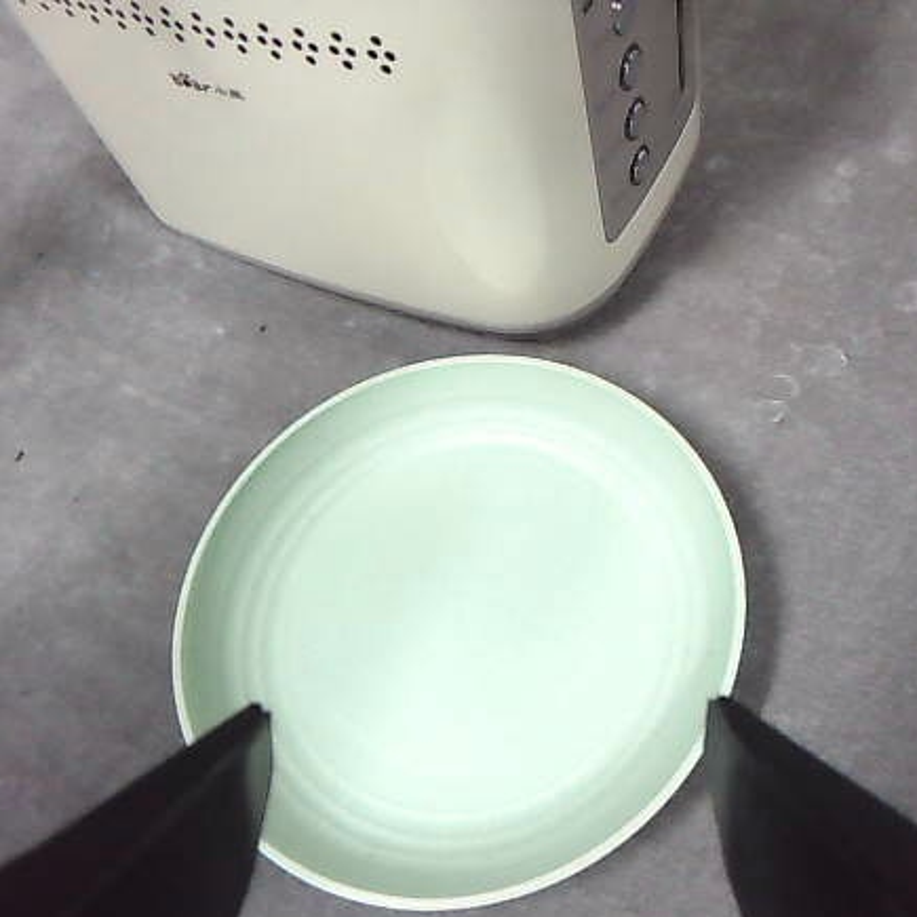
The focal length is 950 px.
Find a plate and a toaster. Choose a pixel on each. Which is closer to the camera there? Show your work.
Plate: pixel (466, 580), depth ~ 35.6 cm
Toaster: pixel (462, 163), depth ~ 30.7 cm
Depths: 30.7 < 35.6
Closer to the camera: toaster
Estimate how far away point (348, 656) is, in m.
0.348
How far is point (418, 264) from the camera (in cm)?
36.6
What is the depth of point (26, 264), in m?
0.493
